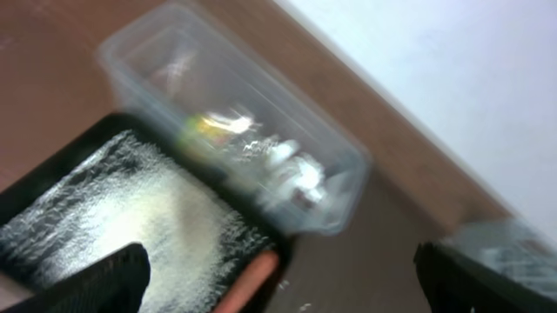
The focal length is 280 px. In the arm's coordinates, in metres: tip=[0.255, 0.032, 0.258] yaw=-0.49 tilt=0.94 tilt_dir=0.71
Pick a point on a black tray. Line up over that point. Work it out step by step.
Black tray: at (18, 196)
Spot straight below the gripper: (170, 267)
Offset right in the picture ≈ -0.147 m
Offset up in the picture ≈ 0.059 m
Picture right, in the arm's axes = (cos(yaw), sin(yaw)) = (cos(-0.49), sin(-0.49)) = (0.882, -0.471)
Picture up, in the arm's axes = (-sin(yaw), cos(yaw)) = (0.471, 0.882)
Move = offset right · picture right + offset up · picture up = -0.147 · (0.882, -0.471) + 0.059 · (0.471, 0.882) = (-0.102, 0.121) m
New position = tip + move = (0.255, 0.032) + (-0.102, 0.121) = (0.153, 0.153) m
Length of the move = √((-0.102)² + 0.121²) = 0.158 m
Lined up already (within 0.02 m)? 0.158 ≥ 0.02, so no
